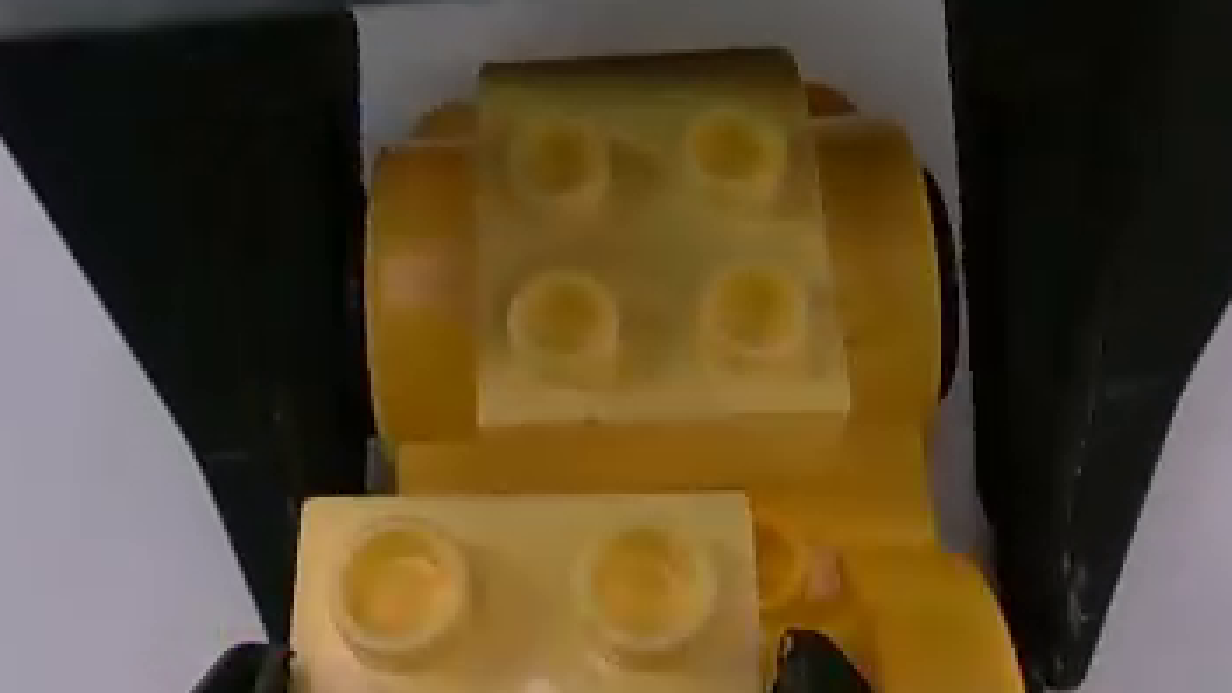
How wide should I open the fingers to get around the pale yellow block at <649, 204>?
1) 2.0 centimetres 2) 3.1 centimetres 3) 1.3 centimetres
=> 2
